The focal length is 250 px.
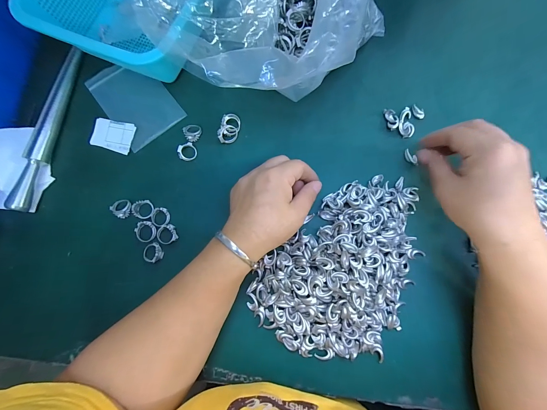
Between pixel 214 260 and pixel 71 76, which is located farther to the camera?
pixel 71 76

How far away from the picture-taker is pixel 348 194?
0.907ft

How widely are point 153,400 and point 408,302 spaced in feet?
0.835

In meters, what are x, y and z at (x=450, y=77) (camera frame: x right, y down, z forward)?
(0.223, -0.160, 0.313)

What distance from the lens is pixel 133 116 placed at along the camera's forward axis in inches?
12.26

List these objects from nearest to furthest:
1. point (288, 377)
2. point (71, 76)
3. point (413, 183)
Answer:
point (288, 377) < point (413, 183) < point (71, 76)

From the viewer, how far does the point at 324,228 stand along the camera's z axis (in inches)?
10.55

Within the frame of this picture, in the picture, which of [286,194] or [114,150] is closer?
[286,194]

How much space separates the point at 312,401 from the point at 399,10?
472mm

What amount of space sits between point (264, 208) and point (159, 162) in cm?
15.6

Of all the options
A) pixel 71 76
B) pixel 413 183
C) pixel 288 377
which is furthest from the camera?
pixel 71 76

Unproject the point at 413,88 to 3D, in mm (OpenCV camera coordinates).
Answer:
(177, -147, 311)

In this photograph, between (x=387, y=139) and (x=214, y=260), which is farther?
(x=387, y=139)

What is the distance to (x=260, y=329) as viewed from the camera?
0.263m

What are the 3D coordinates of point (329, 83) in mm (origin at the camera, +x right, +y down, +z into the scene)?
(70, -152, 311)

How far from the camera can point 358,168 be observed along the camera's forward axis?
29.8 centimetres

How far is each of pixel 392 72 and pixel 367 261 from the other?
243 millimetres

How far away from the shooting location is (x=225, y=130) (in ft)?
0.974

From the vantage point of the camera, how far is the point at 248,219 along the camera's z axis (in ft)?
0.741

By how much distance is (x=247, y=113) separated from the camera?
1.019 ft

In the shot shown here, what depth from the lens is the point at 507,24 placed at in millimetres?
326

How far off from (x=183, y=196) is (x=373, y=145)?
0.239 m

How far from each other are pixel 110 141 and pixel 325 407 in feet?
1.202
